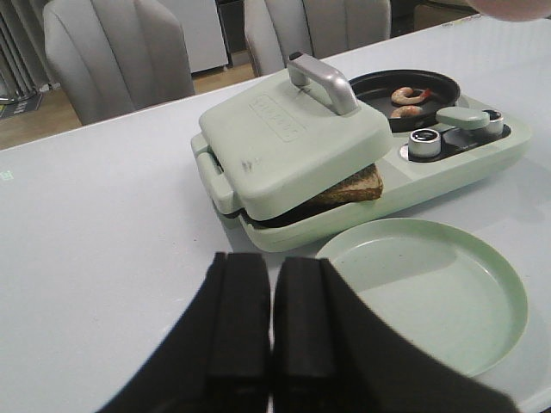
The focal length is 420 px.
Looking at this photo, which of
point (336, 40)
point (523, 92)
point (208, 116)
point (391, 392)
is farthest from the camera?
point (336, 40)

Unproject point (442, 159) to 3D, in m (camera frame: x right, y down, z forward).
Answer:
(0.180, -0.030, 0.459)

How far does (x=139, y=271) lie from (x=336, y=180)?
245 mm

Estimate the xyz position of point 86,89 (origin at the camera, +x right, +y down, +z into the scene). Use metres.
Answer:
(-0.682, -0.353, 1.528)

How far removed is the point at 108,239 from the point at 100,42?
4.192 feet

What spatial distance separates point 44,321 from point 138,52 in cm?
139.5

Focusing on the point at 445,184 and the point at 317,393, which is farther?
the point at 445,184

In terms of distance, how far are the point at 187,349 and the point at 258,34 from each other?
1310 mm

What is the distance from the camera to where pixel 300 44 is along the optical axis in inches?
55.55

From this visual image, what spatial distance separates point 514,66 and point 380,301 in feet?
1.997

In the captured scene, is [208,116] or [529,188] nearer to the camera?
[529,188]

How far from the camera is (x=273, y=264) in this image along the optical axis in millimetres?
453

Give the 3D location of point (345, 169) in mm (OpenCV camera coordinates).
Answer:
(66, -17, 402)

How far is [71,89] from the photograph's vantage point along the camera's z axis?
4.869 ft

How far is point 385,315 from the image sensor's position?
37.1 centimetres

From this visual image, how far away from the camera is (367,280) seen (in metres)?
0.407

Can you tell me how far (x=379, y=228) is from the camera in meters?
0.445

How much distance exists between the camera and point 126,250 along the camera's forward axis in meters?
0.511

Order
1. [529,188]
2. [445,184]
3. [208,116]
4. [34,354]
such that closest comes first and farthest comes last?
[34,354], [445,184], [529,188], [208,116]

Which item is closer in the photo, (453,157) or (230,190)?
(230,190)

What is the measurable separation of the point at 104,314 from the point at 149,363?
15.83 inches

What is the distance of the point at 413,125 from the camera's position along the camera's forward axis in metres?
0.518

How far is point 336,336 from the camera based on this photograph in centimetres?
8.2
